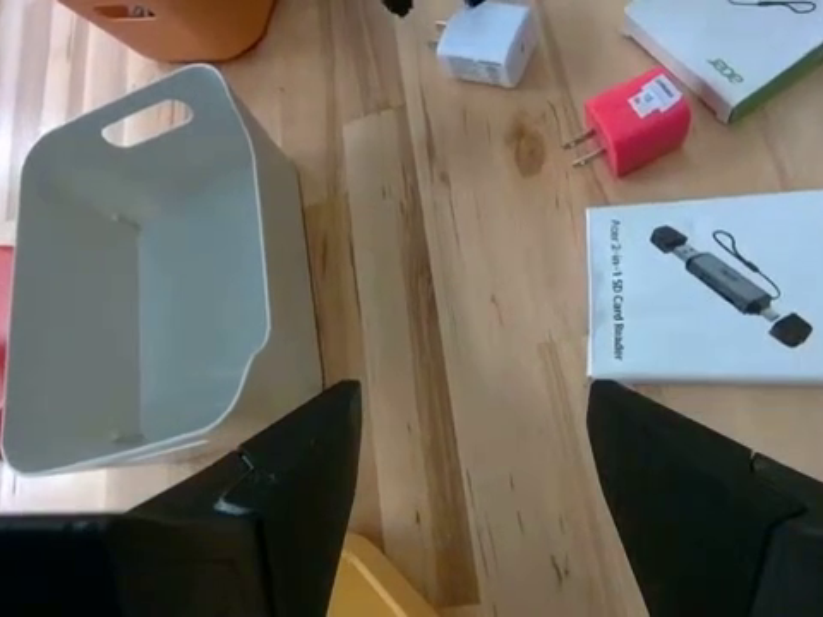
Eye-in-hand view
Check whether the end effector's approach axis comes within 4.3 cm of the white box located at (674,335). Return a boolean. False
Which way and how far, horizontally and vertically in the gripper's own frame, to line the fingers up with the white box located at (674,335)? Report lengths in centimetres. right 9.5, then down 3.7
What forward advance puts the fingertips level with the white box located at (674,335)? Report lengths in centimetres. 13.1
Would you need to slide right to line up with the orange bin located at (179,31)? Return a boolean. False
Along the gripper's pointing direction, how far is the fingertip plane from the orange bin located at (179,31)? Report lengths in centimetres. 31.9
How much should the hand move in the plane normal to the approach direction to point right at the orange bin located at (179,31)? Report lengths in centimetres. left 18.5, then up 10.8
